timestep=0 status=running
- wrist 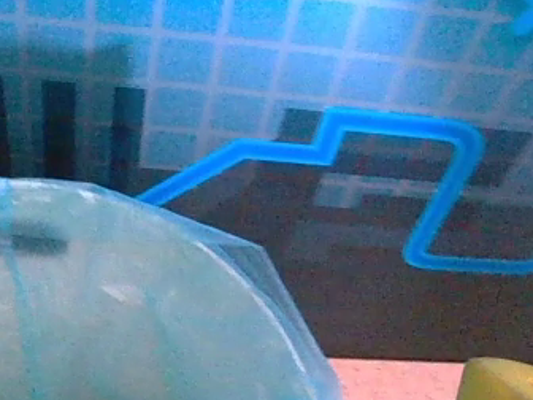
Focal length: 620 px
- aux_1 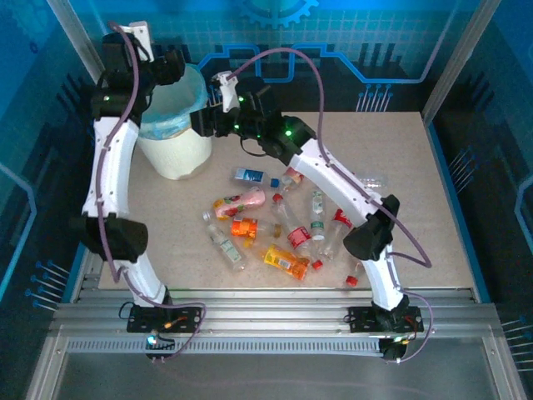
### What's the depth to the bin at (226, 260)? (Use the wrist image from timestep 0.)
0.282 meters.

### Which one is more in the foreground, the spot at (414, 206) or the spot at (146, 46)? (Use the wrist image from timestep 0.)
The spot at (146, 46).

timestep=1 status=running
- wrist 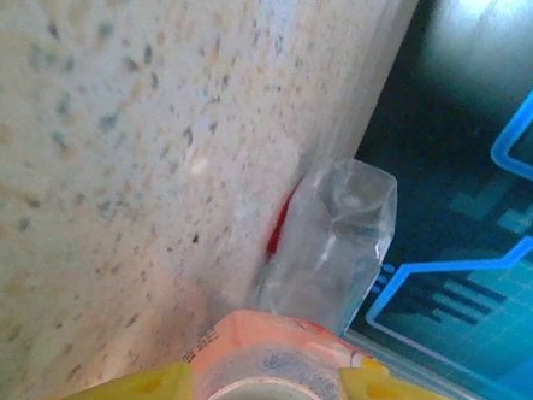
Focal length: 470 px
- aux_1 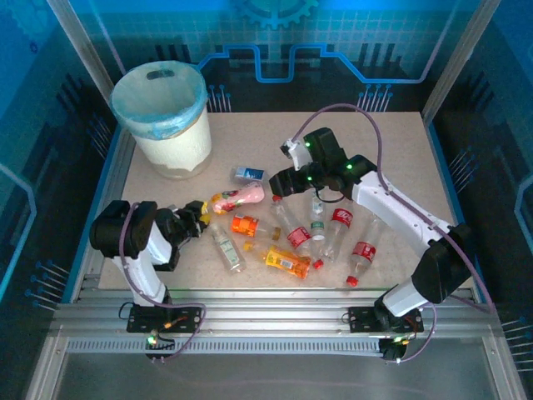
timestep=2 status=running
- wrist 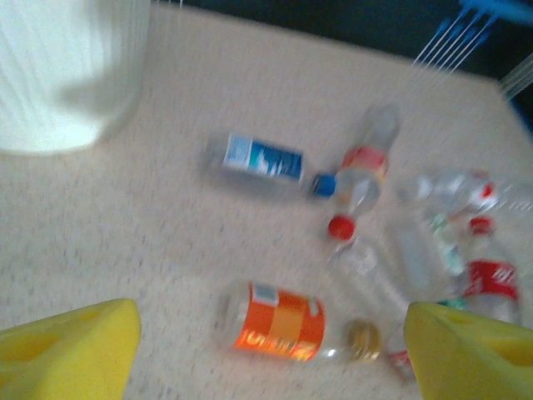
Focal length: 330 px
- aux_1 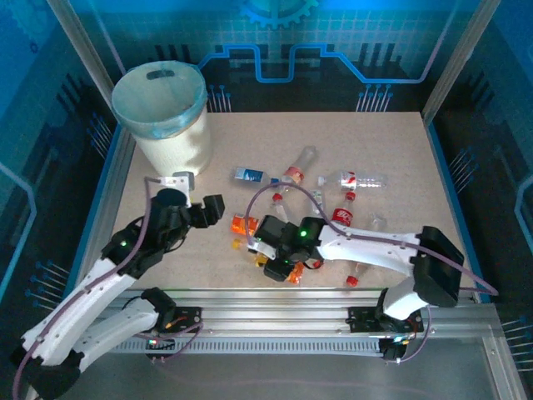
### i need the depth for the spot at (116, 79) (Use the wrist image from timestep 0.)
0.363 meters.

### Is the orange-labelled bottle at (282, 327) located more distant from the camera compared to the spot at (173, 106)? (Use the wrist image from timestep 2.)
No.

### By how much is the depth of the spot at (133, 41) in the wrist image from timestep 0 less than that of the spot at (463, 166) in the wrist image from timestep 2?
0.232 meters.

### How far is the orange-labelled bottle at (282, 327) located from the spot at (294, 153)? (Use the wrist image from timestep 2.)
0.197 meters.

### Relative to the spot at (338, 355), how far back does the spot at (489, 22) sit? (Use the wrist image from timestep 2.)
0.305 meters.

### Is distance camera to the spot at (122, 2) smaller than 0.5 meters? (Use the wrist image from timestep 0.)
Yes.

